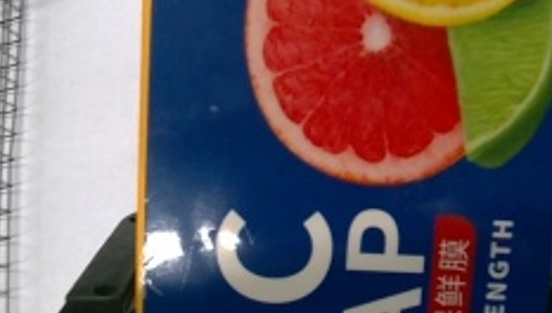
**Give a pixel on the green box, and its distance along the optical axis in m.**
No green box in view, so I can't say.

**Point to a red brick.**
There isn't a red brick in this view.

